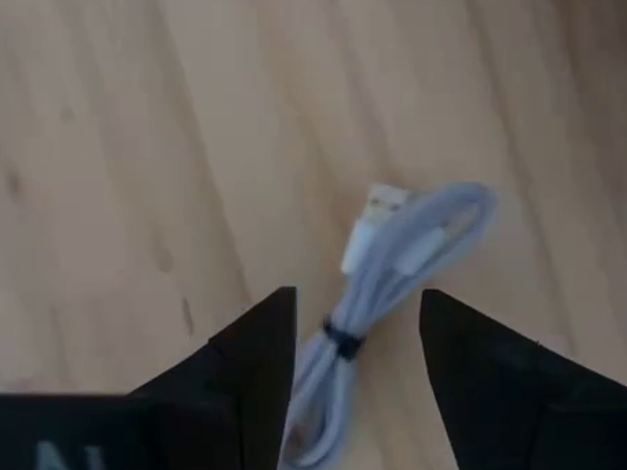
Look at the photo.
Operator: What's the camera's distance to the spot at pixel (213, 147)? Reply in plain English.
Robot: Estimated at 5.7 inches.
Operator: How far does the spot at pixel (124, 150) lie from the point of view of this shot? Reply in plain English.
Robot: Its depth is about 5.8 inches.
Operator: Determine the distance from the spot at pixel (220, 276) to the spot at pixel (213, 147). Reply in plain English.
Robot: Looks like 1.6 inches.
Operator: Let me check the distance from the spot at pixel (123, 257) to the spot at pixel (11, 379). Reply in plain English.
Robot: Estimated: 2.3 inches.
